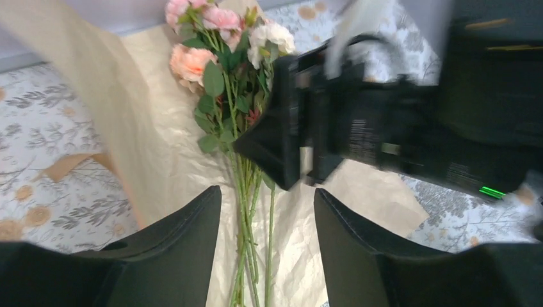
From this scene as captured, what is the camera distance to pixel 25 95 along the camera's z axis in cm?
41.6

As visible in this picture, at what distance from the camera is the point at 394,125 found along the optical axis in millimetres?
161

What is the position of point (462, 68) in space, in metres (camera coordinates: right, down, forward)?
(0.075, -0.035, 0.107)

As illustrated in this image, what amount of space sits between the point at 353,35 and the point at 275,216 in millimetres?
328

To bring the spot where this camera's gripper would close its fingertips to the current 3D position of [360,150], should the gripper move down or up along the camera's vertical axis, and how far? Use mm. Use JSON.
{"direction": "up", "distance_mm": 22}

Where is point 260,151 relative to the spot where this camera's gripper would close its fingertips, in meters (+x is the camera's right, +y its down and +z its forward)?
(-0.008, -0.023, 0.089)

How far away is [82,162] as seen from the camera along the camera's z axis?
405mm

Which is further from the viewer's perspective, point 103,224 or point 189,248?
point 103,224

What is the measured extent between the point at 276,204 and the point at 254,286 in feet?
0.413

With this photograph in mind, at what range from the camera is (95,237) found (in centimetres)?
37.9

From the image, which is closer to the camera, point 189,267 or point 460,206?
point 189,267

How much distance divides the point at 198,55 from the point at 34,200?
1.011 feet

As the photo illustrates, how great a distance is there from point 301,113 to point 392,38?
56.3cm

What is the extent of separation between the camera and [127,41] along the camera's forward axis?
1.575 ft

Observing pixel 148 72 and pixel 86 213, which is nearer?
pixel 86 213

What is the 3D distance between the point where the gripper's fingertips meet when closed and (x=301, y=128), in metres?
0.057

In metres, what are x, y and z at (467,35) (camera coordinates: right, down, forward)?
(0.071, -0.045, 0.100)

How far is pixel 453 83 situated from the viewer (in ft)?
0.378

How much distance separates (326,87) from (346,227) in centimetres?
9.7

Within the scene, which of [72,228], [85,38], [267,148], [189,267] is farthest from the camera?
[85,38]

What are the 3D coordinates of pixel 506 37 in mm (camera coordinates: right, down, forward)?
(77, -39, 90)

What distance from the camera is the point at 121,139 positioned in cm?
42.7

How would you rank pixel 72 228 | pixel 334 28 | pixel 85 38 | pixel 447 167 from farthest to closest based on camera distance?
pixel 334 28 > pixel 85 38 > pixel 72 228 > pixel 447 167

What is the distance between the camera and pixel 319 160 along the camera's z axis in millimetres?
189

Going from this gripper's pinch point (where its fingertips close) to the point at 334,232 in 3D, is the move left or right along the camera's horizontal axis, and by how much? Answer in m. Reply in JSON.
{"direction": "right", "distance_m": 0.025}

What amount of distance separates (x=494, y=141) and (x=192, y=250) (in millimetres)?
131

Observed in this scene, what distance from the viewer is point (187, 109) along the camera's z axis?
1.527 feet
